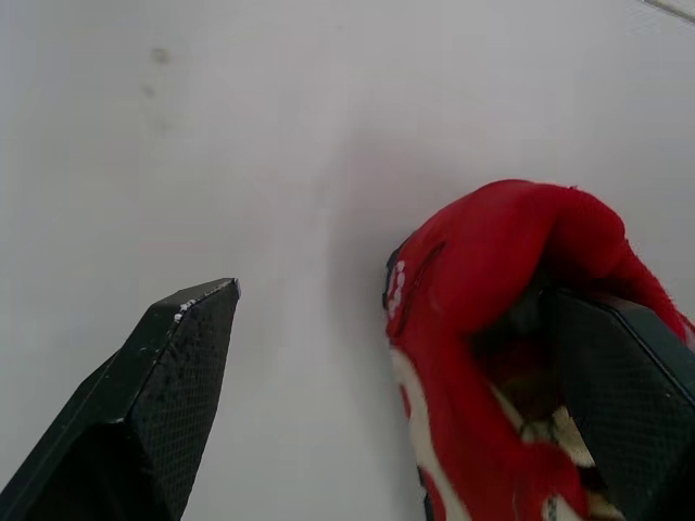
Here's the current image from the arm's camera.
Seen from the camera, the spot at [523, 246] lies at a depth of 8.2 centimetres.
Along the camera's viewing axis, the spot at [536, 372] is 9.5 centimetres out.
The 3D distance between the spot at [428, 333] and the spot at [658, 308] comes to 4.5 centimetres.
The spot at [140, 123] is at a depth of 13.3 centimetres.
